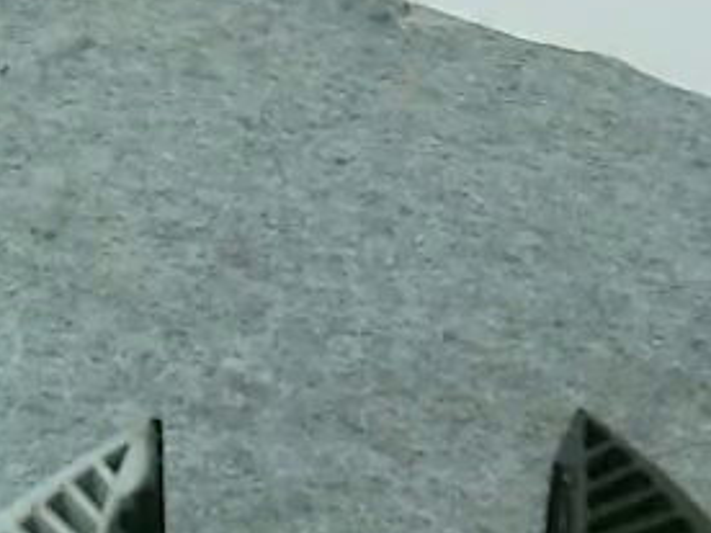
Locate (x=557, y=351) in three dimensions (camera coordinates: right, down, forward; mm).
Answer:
(51, 21, 295)

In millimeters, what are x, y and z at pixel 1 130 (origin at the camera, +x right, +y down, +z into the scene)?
(-102, -39, 331)

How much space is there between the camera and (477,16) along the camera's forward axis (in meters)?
0.42

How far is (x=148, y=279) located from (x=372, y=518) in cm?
8.8

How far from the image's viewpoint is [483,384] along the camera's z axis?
282mm

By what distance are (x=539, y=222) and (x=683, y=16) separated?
11.7cm

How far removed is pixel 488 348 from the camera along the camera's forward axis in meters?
0.29

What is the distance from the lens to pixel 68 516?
108 mm

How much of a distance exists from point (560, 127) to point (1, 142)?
0.17 metres

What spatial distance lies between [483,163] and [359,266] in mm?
65

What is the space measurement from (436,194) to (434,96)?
0.165ft

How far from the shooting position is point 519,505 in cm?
25.7

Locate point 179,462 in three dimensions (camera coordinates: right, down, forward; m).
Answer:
(-0.038, 0.043, 0.252)

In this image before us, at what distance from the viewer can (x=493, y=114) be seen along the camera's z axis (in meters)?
0.37

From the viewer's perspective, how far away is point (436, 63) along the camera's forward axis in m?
0.39

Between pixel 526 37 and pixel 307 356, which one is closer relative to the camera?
pixel 307 356

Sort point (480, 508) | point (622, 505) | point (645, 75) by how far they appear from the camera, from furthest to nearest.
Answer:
point (645, 75), point (480, 508), point (622, 505)

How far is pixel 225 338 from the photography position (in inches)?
11.09

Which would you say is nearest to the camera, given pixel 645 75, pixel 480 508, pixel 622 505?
pixel 622 505

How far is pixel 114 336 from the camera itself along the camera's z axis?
277mm

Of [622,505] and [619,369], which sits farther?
[619,369]

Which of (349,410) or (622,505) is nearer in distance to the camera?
(622,505)

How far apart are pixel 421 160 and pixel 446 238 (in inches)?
1.40
